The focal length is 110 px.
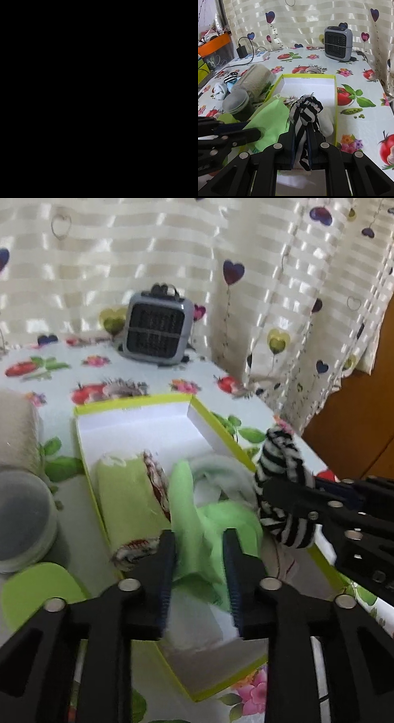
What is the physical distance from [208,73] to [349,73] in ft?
2.55

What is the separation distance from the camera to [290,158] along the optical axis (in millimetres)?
71

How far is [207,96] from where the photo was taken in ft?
1.25

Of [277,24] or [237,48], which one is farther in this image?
[237,48]

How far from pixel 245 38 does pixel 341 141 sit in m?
0.70

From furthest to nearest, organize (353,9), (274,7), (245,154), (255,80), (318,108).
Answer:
(274,7)
(353,9)
(255,80)
(318,108)
(245,154)

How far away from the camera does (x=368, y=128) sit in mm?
182

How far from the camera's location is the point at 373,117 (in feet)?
0.64

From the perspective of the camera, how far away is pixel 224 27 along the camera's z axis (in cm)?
52.1

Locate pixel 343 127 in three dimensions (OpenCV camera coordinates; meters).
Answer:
(0.094, 0.058, 0.199)

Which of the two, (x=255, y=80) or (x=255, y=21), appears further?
(x=255, y=21)

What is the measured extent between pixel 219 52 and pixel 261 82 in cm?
57.6

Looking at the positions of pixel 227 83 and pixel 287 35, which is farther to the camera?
pixel 287 35

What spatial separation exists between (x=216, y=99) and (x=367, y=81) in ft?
1.74

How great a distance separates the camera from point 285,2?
1.178 ft

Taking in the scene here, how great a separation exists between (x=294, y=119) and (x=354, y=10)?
0.54m

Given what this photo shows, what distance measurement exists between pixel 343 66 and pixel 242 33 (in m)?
0.59

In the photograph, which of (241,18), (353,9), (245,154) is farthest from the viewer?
(241,18)

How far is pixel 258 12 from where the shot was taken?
0.43m

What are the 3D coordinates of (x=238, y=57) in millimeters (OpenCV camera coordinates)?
(-355, -246, 583)

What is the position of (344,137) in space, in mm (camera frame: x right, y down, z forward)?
(89, 74, 182)

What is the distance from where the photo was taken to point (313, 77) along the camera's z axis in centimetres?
29.1

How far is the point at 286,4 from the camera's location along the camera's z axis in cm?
36.7
